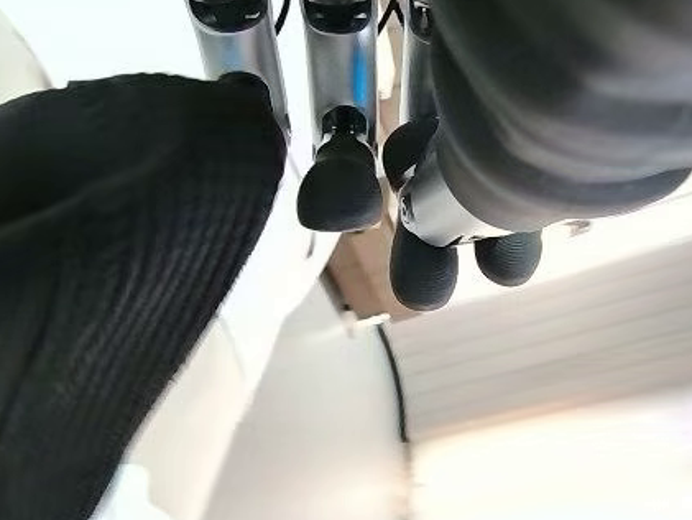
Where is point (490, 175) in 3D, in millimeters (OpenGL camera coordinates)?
(21, 12, -71)

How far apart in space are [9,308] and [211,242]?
0.03m

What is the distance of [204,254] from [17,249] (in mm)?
24

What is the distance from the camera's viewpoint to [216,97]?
6.3cm

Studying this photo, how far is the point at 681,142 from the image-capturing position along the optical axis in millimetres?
58

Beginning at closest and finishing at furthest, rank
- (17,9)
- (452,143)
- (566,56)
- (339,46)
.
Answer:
1. (566,56)
2. (452,143)
3. (339,46)
4. (17,9)

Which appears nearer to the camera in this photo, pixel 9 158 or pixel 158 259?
pixel 158 259

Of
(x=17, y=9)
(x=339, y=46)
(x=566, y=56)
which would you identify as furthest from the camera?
(x=17, y=9)

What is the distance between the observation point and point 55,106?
76 millimetres

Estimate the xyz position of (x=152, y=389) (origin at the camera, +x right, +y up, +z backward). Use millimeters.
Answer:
(-28, -19, -78)

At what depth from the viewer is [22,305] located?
0.07 metres

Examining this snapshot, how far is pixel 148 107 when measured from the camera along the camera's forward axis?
0.203 feet

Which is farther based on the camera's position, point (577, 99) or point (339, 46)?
point (339, 46)

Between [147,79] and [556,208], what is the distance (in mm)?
62

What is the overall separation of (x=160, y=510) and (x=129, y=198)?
1.342 feet

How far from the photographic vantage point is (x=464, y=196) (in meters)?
0.08

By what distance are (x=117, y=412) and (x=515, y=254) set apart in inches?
3.13

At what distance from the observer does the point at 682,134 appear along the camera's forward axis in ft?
0.19

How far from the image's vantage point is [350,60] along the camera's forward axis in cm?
12.2

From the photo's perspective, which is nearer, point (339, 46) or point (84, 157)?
point (84, 157)

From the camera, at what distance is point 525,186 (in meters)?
0.07

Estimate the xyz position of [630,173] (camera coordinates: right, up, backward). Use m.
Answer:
(0.036, 0.011, -0.063)
